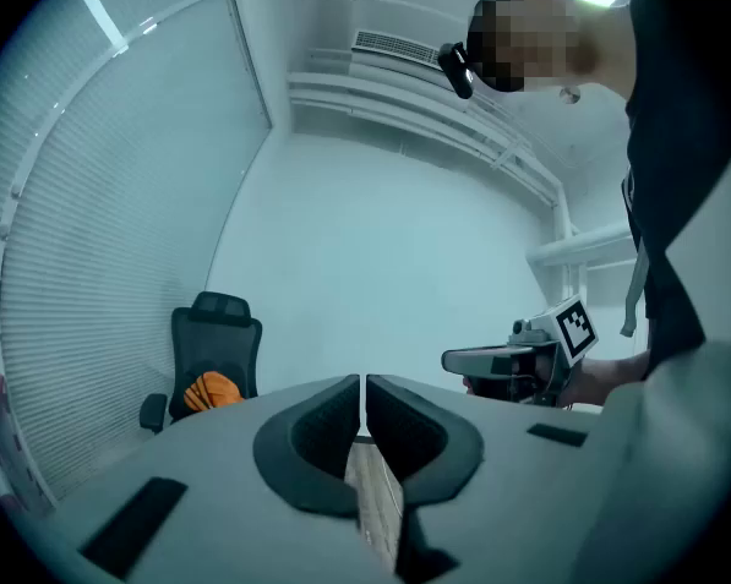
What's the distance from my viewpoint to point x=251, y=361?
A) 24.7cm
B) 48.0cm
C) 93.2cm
C
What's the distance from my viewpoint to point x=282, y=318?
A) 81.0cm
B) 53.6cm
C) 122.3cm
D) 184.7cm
C
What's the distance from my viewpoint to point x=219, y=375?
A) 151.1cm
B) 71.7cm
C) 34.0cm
B
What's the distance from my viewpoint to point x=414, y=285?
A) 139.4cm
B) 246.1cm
A
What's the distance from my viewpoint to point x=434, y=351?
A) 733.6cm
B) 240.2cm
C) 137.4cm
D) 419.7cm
C
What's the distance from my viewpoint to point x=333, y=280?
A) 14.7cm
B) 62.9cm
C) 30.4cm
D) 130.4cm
D
